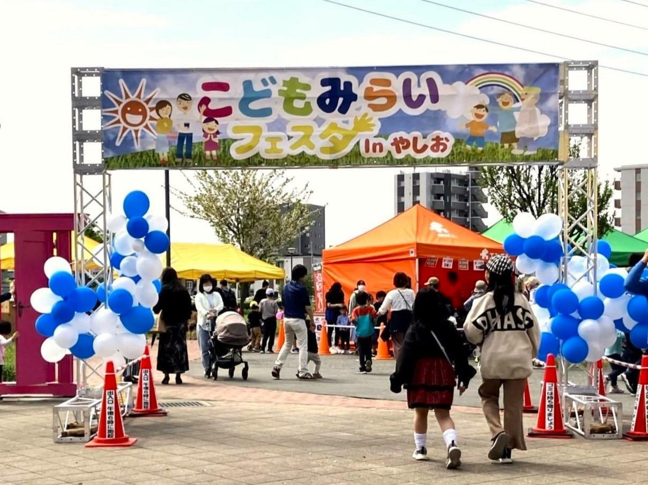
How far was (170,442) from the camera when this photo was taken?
10.0 meters

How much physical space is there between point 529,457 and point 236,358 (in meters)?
8.90

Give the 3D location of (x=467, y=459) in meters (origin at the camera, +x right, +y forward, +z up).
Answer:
(1.32, 8.88, -2.00)

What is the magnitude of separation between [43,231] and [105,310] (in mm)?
3715

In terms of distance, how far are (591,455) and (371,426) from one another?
9.21 feet

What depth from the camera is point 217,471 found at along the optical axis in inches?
329

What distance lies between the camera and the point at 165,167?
11.3m

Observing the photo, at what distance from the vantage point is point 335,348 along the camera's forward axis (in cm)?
2495

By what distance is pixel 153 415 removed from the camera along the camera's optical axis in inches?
474

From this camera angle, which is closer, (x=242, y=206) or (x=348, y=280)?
(x=348, y=280)

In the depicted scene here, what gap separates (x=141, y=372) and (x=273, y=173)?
1548 inches

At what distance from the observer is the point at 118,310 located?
10.5 metres

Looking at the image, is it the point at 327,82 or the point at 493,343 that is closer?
the point at 493,343

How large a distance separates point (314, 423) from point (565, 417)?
2848 mm

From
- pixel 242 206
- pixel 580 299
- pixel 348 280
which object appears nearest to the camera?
pixel 580 299

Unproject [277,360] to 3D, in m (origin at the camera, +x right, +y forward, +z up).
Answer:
(-0.83, 17.12, -2.08)

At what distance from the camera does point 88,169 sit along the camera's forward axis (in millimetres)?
11164

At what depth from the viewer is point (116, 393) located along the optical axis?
9.82 meters

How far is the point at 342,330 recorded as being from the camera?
2484cm

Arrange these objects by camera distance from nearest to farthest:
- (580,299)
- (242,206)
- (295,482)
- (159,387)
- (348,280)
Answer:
1. (295,482)
2. (580,299)
3. (159,387)
4. (348,280)
5. (242,206)

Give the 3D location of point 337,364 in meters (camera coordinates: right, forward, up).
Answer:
(0.30, 20.92, -2.65)

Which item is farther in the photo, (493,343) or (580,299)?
(580,299)

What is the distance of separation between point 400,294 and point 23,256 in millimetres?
6814
